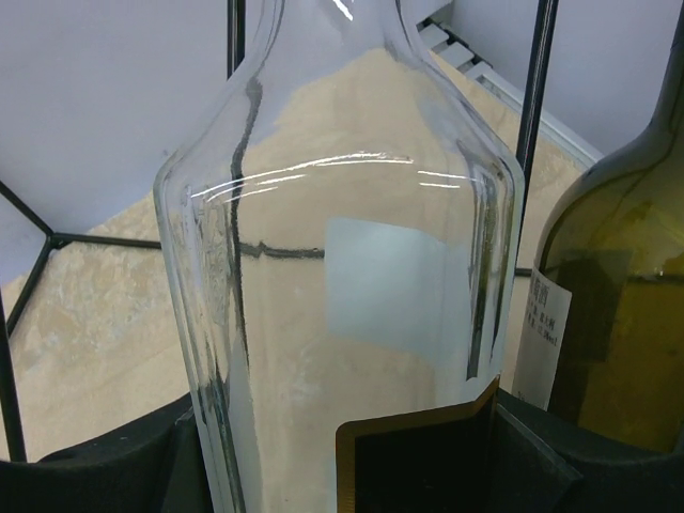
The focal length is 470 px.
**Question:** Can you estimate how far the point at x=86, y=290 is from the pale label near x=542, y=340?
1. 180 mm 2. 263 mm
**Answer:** 2

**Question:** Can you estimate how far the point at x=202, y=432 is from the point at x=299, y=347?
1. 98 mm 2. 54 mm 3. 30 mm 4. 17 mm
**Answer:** 3

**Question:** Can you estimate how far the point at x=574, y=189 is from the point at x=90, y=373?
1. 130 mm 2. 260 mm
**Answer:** 2

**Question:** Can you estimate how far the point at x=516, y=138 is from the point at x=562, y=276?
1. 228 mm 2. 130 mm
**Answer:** 1

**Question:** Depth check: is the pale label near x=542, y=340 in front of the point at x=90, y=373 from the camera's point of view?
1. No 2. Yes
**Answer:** 2

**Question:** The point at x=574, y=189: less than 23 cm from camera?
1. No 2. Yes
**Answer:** 2

